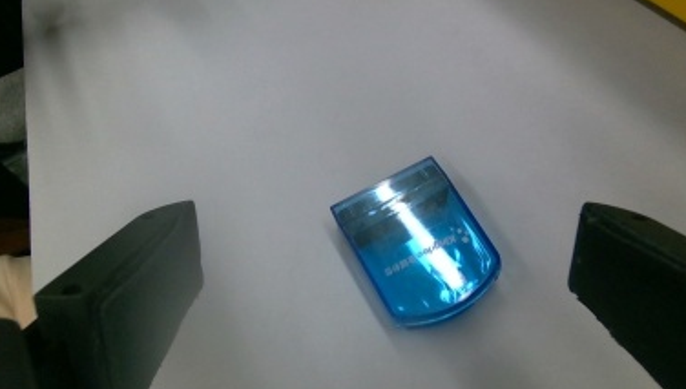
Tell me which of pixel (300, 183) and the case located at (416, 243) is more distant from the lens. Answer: pixel (300, 183)
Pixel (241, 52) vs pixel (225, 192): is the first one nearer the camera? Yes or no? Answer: no
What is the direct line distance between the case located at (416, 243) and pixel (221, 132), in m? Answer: 0.132
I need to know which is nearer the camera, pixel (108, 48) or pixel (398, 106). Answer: pixel (398, 106)
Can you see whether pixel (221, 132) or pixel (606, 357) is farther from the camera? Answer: pixel (221, 132)
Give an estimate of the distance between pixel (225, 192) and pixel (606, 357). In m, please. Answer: 0.178
